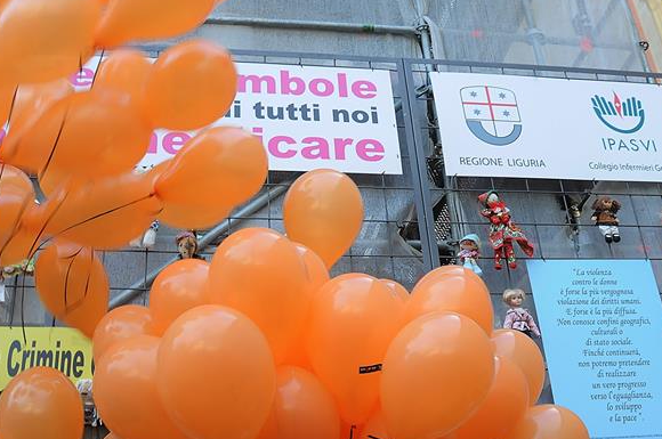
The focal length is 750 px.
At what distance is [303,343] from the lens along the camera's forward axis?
259cm

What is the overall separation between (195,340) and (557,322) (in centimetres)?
294

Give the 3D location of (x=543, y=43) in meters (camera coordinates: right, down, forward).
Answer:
(1.55, -1.29, 5.62)

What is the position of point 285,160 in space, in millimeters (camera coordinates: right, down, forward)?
(-276, -361, 4565)

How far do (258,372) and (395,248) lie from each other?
2759 mm

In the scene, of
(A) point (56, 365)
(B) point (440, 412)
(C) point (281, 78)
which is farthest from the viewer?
(C) point (281, 78)

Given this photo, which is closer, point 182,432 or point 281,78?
point 182,432

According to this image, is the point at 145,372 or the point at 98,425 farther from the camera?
the point at 98,425

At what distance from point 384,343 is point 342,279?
259 mm

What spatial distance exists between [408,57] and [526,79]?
2.83 ft

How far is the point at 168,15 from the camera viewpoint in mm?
2321

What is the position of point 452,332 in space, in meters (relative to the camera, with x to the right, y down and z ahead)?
(0.35, 0.33, 2.26)

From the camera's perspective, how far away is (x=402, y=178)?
4964mm

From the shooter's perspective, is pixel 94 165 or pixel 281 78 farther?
pixel 281 78

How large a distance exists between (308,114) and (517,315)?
5.62 ft

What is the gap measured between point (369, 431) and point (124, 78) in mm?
1491

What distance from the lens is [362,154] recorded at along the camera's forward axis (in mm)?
4649

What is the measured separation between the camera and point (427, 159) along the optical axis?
4986 mm

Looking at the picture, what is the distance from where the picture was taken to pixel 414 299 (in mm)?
2665

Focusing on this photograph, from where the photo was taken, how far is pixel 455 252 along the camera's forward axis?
468 cm

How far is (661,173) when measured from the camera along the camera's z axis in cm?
507

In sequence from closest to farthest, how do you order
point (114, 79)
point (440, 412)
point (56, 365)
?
1. point (440, 412)
2. point (114, 79)
3. point (56, 365)

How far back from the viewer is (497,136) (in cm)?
484
